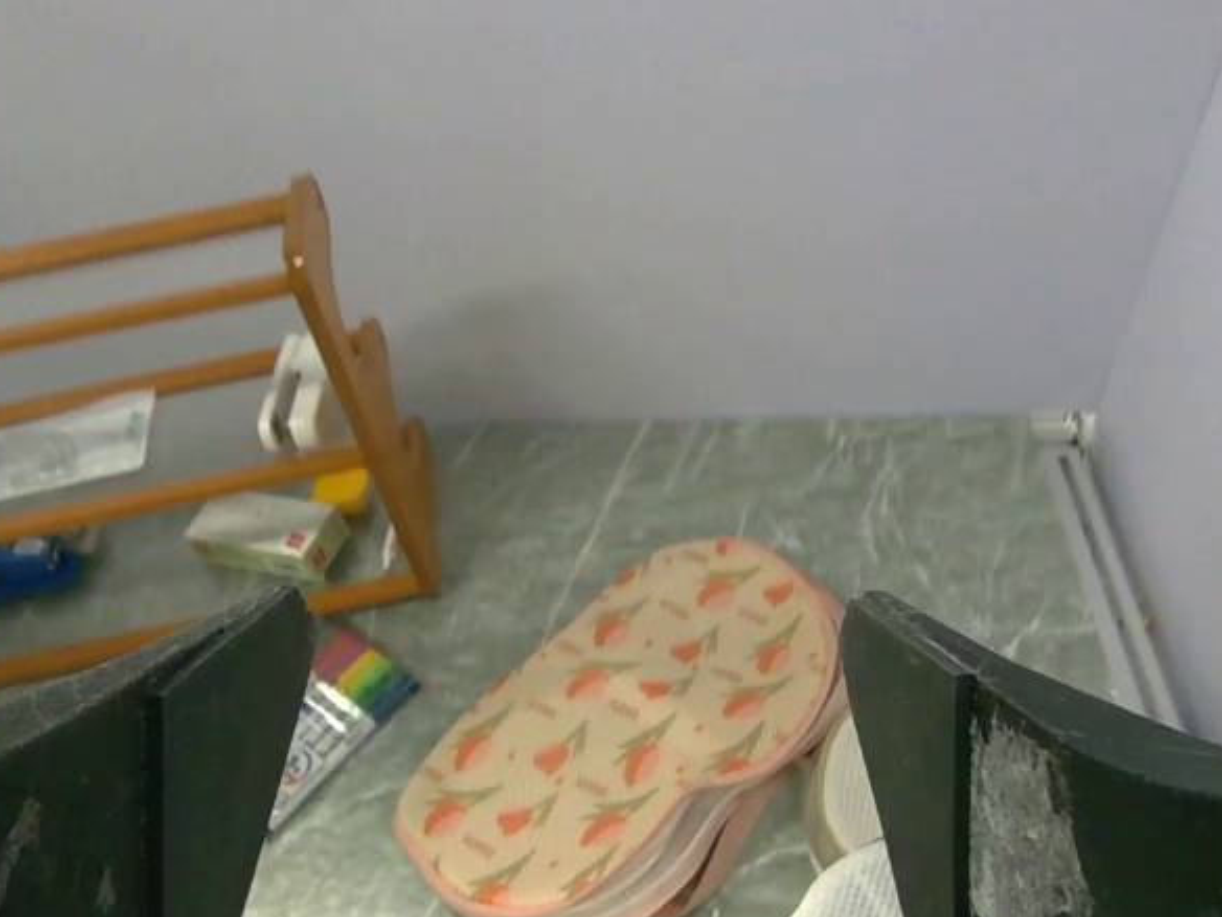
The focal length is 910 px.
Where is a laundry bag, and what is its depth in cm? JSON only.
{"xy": [589, 794], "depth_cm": 55.4}
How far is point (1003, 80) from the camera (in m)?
0.59
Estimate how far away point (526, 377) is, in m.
0.81
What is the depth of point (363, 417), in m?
0.56
